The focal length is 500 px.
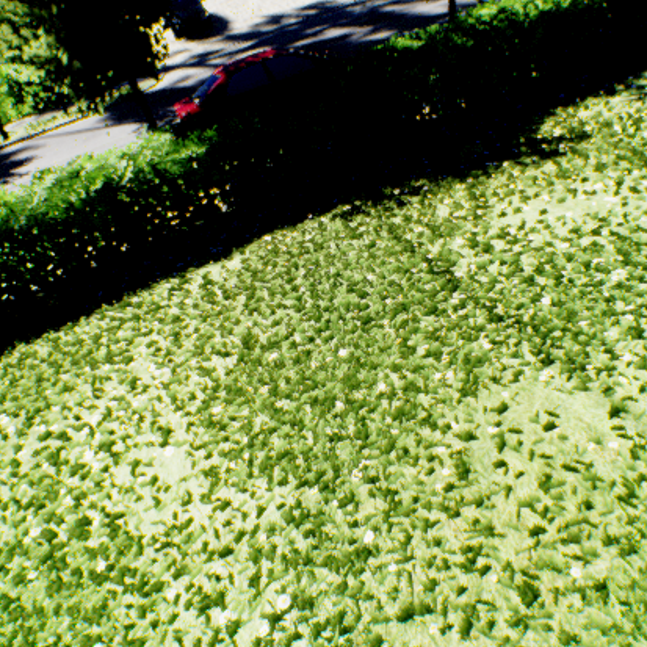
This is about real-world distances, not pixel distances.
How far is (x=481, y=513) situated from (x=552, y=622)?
0.68 m

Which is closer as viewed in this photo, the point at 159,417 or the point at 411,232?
the point at 159,417

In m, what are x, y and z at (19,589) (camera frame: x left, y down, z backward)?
(2.24, 1.95, -3.91)

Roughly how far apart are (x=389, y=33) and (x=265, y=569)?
17193mm

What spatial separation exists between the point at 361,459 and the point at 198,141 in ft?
18.9

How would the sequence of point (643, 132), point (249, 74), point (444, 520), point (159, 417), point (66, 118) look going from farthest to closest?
point (66, 118) → point (249, 74) → point (643, 132) → point (159, 417) → point (444, 520)

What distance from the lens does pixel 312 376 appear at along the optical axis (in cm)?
473

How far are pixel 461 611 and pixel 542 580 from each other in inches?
18.0

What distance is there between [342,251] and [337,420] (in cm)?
290

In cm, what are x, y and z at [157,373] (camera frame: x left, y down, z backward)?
(182, 53, -562)

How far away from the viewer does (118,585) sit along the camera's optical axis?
3.73 metres

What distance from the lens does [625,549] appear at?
8.69 feet

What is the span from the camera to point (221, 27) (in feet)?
78.0

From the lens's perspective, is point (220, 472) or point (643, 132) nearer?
point (220, 472)

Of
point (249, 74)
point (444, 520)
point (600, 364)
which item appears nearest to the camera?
point (444, 520)

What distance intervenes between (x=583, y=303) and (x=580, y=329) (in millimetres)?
419

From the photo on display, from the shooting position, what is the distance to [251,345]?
18.0 feet

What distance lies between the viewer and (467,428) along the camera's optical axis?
12.1 ft

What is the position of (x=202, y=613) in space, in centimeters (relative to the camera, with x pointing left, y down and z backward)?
(76, 182, -334)

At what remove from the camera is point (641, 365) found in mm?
3634

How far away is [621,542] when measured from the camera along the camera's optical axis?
8.93ft

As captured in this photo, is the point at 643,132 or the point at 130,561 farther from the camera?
the point at 643,132

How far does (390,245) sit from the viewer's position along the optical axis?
6.44m
